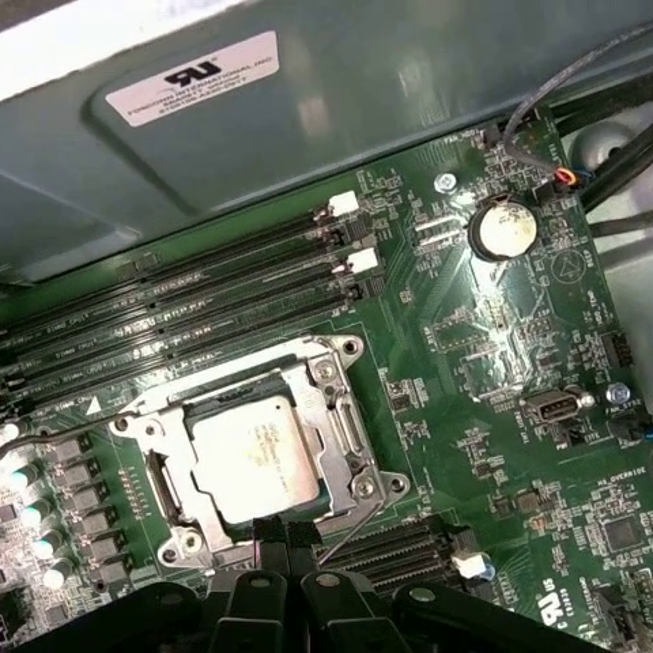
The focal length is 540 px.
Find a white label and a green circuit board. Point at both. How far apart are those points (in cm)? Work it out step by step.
White label: at (245, 61), depth ≈ 9.4 cm
Green circuit board: at (465, 333), depth ≈ 20.1 cm
Difference in the image plane ≈ 9.4 cm
Depth difference = 20.1 − 9.4 = 10.7 cm
Straight-line distance = √(difference in the image plane² + depth difference²) = √(9.4² + 10.7²) = 14.2 cm
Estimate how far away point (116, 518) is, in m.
0.215
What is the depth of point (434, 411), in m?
0.204
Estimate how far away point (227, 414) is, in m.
0.201
